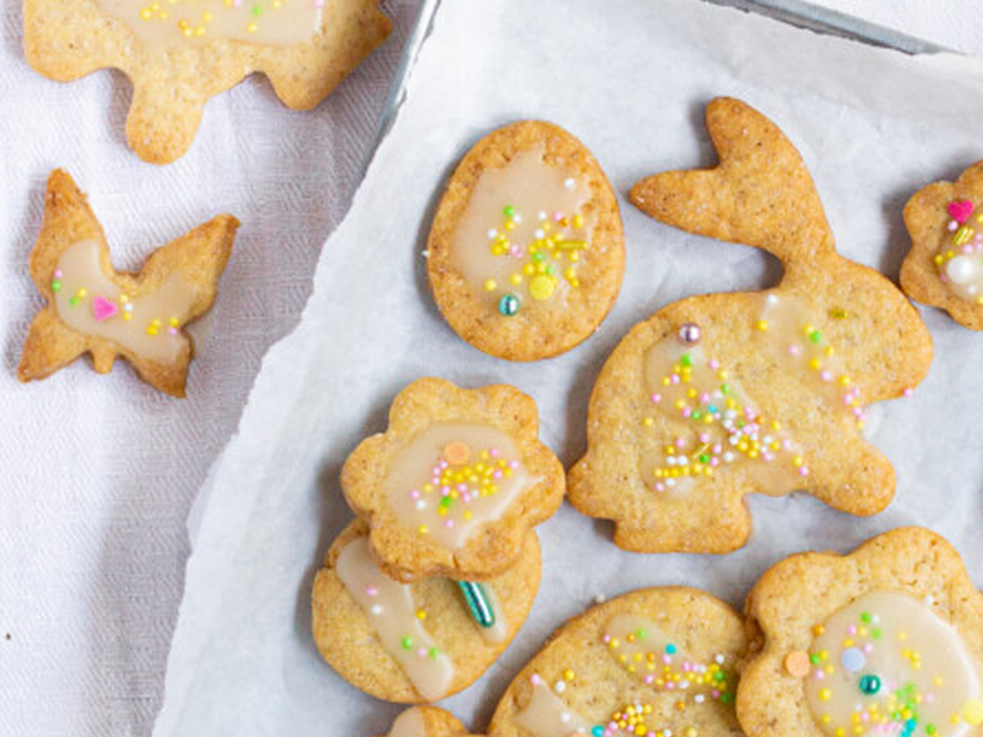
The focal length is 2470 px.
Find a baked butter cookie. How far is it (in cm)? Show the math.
Pixel: (748, 364)
Opposite edges: (689, 548), (801, 161)
Apparent size = sqrt((801 - 689)^2 + (548 - 161)^2) = 403 px
True size: about 6.9 cm
Distance = focal length * true size / apparent size = 2470 * 6.9 / 403 = 42.3 cm
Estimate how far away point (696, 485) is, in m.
0.426
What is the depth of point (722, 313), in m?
0.427
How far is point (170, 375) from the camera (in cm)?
44.2
